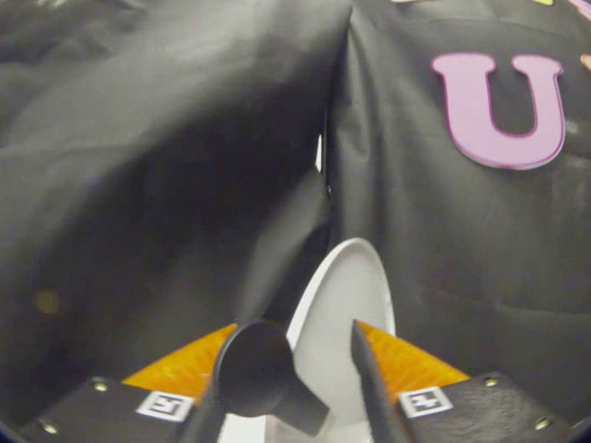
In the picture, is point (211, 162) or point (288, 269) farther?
point (288, 269)

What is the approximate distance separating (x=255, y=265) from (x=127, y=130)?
306 millimetres

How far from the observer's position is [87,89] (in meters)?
0.222

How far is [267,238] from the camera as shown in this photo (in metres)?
0.480

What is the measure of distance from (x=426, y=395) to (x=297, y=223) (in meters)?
0.477

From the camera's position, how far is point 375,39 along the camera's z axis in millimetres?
607

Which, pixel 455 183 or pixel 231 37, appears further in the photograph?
pixel 455 183

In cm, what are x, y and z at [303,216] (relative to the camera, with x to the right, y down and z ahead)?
(1.5, -1.2, 55.0)

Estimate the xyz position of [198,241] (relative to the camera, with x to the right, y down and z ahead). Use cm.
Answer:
(-12.9, 3.0, 35.7)

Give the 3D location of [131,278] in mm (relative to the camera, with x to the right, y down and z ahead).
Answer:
(-186, 73, 274)

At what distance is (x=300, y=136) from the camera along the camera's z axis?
1.721 feet

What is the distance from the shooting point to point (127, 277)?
270mm

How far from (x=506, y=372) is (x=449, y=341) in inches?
7.85

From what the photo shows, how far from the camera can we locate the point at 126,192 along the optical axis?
25.9 cm

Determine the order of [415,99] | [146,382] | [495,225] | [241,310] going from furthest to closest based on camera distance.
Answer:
[415,99], [495,225], [241,310], [146,382]

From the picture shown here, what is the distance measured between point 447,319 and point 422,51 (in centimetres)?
77.0

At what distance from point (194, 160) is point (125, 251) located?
151 mm

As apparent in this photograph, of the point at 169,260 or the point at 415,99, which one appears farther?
the point at 415,99

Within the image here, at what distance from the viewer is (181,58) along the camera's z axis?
0.962ft

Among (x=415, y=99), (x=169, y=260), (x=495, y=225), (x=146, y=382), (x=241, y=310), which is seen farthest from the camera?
(x=415, y=99)

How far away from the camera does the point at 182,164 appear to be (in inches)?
12.33

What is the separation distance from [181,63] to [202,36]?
81 mm

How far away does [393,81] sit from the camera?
0.608 meters
